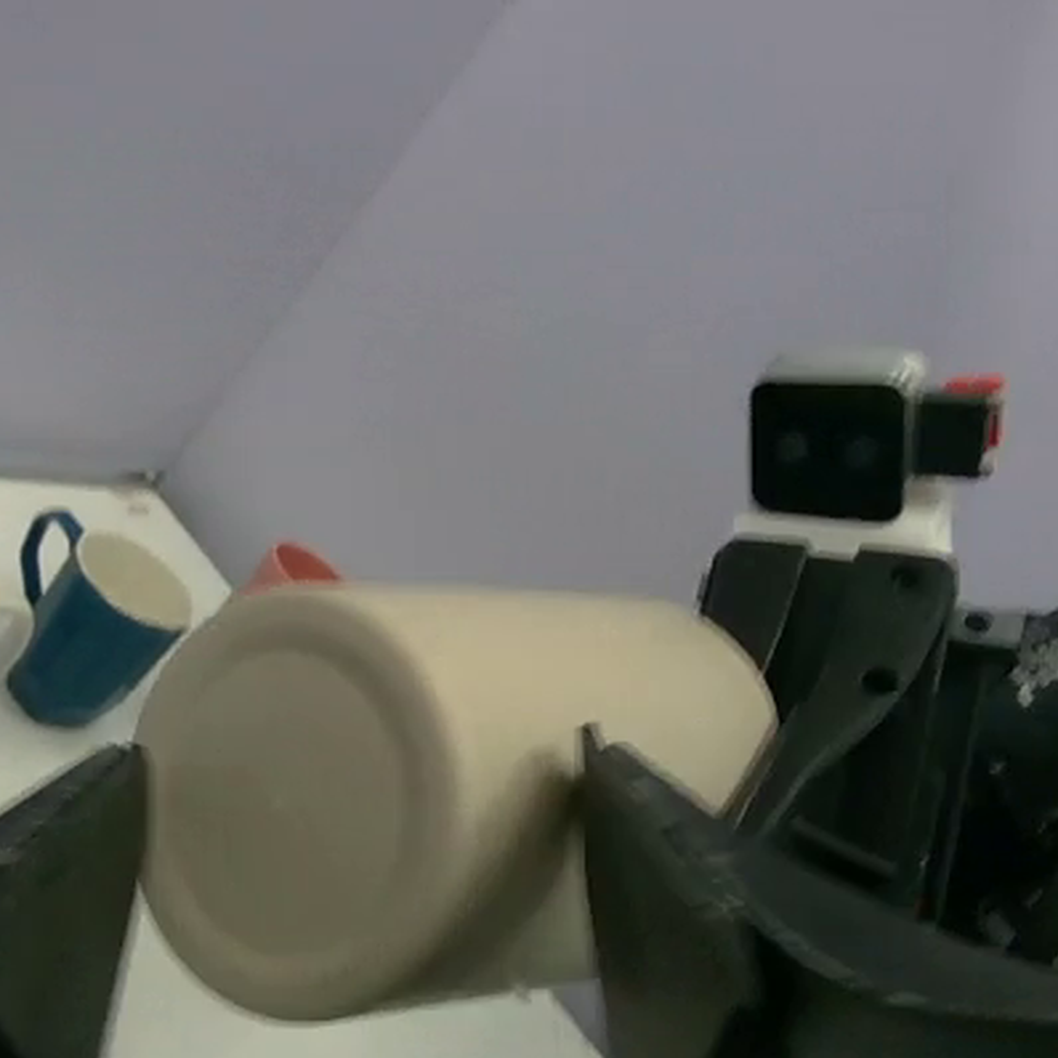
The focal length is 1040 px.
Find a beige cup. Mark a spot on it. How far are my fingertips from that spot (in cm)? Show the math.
Where the fingertips would meet: at (352, 818), depth ≈ 14.8 cm
Beige cup: at (368, 849), depth ≈ 13.9 cm
Ahead = object depth − fingertip depth = 13.9 − 14.8 = -0.9 cm
Right of the fingertips ≈ 0.3 cm
Down from the fingertips ≈ 0.3 cm
Total distance = √(ahead² + right² + down²) = √((-0.9)² + 0.3² + 0.3²) = 1.0 cm
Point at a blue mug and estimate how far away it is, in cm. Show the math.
Position in the image: (107, 618)
Opposite edges: (89, 721), (112, 536)
Size in the image = √((112 − 89)² + (721 − 536)²) = 186 px
Physical size ≈ 11.5 cm
Distance from the camera = focal length × physical size ÷ size in the image = 1040 × 11.5 ÷ 186 = 64.3 cm
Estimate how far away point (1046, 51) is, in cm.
65.7
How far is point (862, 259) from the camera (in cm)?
71.9
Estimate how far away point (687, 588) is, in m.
0.798
